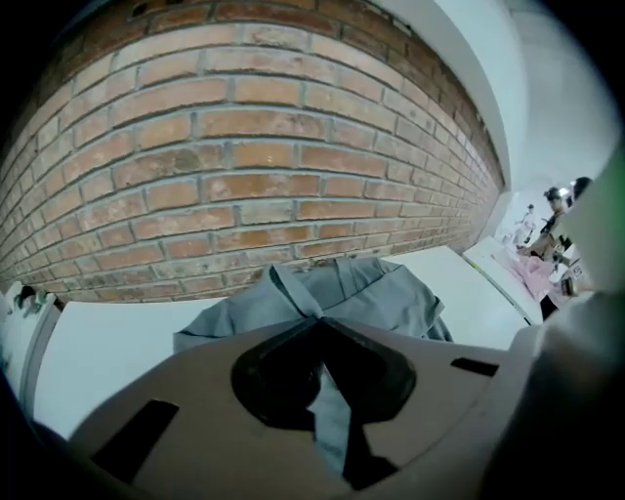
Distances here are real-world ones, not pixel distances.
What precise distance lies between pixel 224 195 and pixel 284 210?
0.416 ft

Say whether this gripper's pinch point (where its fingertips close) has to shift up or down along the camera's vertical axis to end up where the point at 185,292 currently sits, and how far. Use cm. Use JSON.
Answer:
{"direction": "down", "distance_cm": 6.7}

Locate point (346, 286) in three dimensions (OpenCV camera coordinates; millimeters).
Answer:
(71, 91, 341)

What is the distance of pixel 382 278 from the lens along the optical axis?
14.01 inches

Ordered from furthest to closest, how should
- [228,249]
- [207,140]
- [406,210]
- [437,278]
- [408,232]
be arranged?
1. [408,232]
2. [406,210]
3. [437,278]
4. [228,249]
5. [207,140]

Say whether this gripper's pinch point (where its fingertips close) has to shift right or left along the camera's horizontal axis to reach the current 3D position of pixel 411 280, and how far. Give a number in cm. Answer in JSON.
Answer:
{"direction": "right", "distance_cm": 26.1}

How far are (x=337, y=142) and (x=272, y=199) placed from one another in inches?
7.13

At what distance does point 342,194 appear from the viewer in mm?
343

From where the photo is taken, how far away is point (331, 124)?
0.785 ft

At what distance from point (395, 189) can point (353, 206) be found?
0.162 m

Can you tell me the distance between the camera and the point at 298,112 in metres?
0.208

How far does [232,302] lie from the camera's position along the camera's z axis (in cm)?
27.1

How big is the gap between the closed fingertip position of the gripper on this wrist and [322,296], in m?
0.211

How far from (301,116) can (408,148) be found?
1.031 ft

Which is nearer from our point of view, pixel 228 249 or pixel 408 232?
pixel 228 249

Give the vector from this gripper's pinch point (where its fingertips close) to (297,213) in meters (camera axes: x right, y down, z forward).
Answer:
(-0.051, -0.134, 0.217)

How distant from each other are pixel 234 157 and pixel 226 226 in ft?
0.449

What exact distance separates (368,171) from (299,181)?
0.179m

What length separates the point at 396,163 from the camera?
0.346m

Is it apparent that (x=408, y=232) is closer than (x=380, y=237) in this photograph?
No

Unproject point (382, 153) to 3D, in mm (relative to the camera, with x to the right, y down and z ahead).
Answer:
(166, -239, 314)

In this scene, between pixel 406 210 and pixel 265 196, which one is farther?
pixel 406 210

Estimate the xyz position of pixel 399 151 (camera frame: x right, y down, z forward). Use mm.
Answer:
(227, -264, 326)

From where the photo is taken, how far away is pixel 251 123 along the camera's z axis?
19.3cm

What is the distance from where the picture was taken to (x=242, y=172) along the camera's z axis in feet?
0.772

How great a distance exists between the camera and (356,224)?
418mm

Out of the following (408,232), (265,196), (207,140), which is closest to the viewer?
(207,140)
